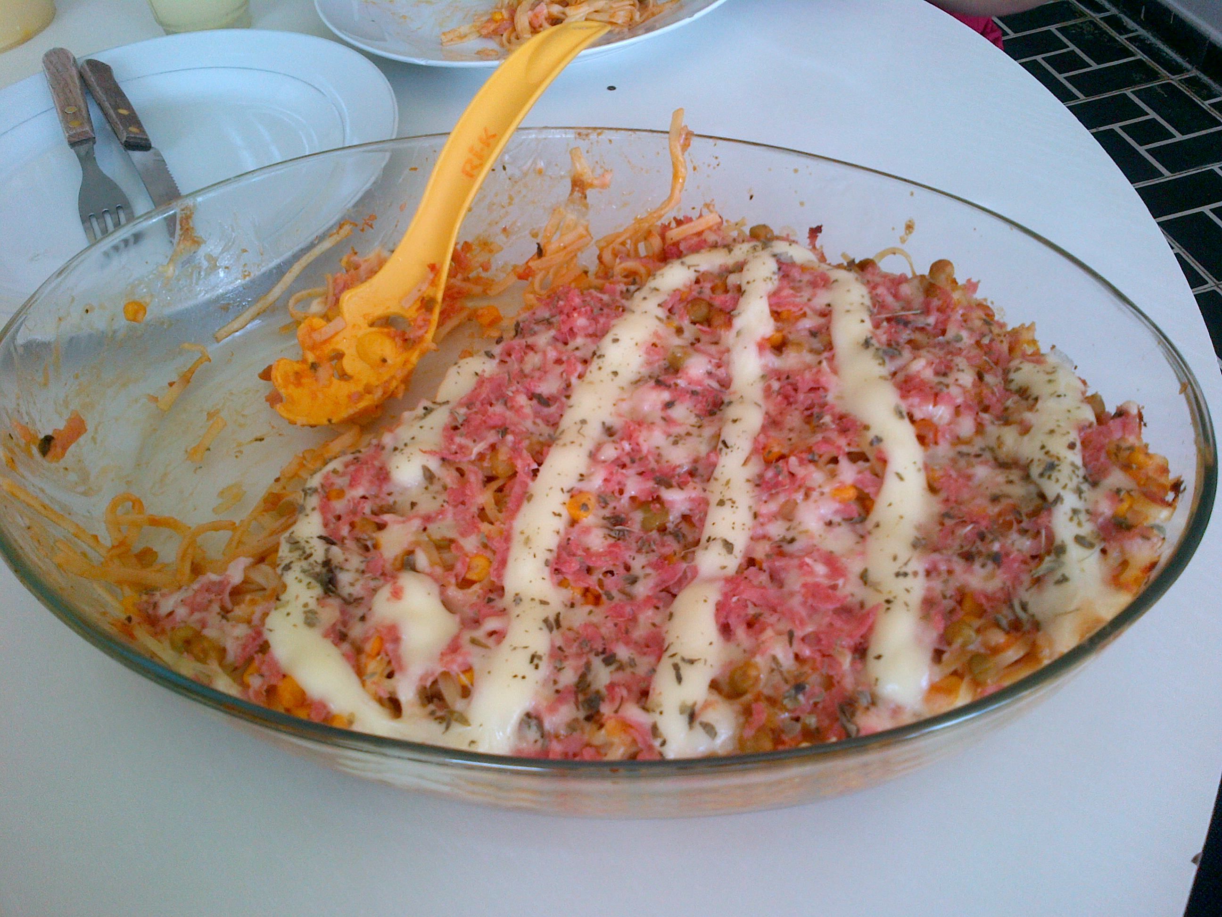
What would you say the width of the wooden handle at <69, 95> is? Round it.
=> roughly 2cm
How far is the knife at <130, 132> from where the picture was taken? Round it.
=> roughly 71cm
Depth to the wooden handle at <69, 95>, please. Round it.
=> roughly 73cm
